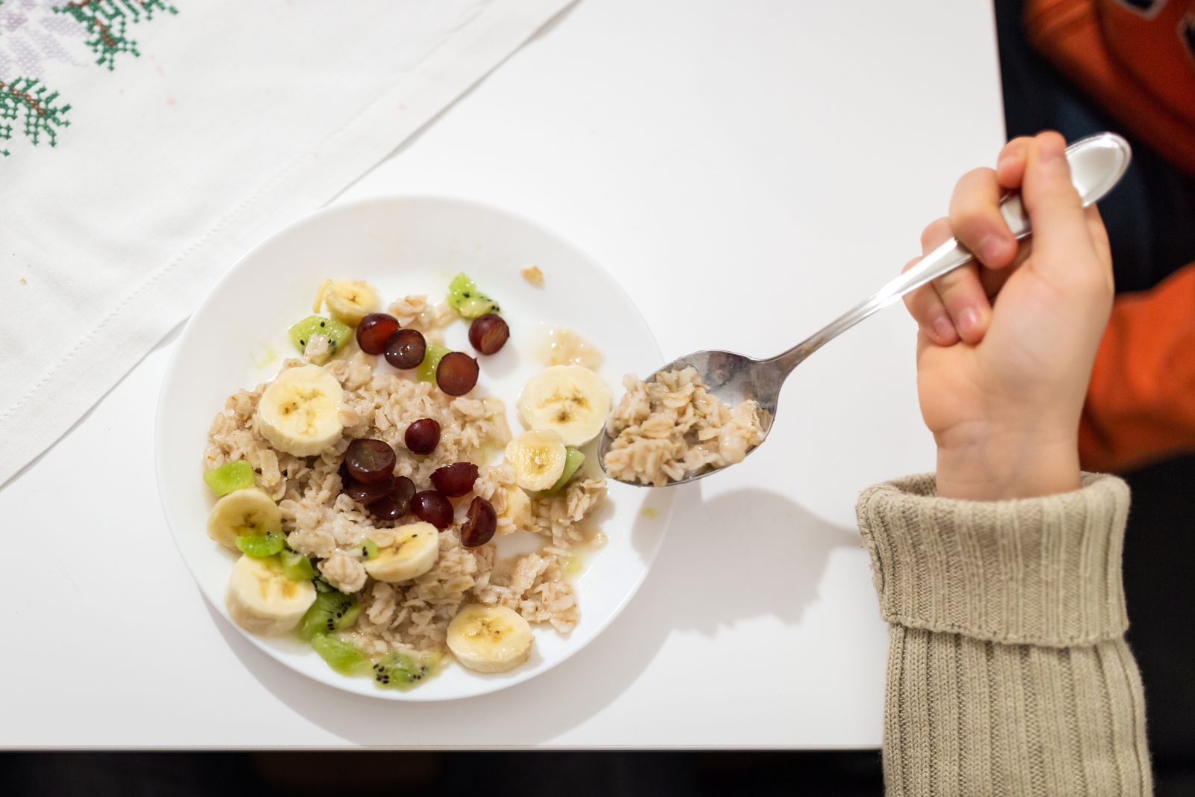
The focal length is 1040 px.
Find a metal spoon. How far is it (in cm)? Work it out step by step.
Pixel: (945, 258)
Edge pixels: (601, 462), (1128, 147)
Apparent size = √((1128 − 601)² + (462 − 147)²) = 614 px
Actual size ≈ 21.3 cm
Depth = focal length × actual size / apparent size = 1040 × 21.3 / 614 = 36.1 cm
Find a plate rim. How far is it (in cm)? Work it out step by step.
Pixel: (175, 364)
Edge pixels: (322, 207), (479, 695)
Apparent size = √((479 − 322)² + (695 − 207)²) = 513 px
Actual size ≈ 18.6 cm
Depth = focal length × actual size / apparent size = 1040 × 18.6 / 513 = 37.7 cm
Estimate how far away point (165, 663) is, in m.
0.388
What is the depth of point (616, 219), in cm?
42.8
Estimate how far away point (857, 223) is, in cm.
42.8
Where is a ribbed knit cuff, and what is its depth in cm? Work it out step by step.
Pixel: (999, 561)
Edge pixels: (868, 549), (1119, 573)
Apparent size = √((1119 − 868)² + (573 − 549)²) = 252 px
Actual size ≈ 8.5 cm
Depth = focal length × actual size / apparent size = 1040 × 8.5 / 252 = 35.1 cm
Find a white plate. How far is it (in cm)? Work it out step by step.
Pixel: (397, 273)
Edge pixels: (189, 323), (669, 491)
Apparent size = √((669 − 189)² + (491 − 323)²) = 509 px
Actual size ≈ 19.5 cm
Depth = focal length × actual size / apparent size = 1040 × 19.5 / 509 = 39.8 cm
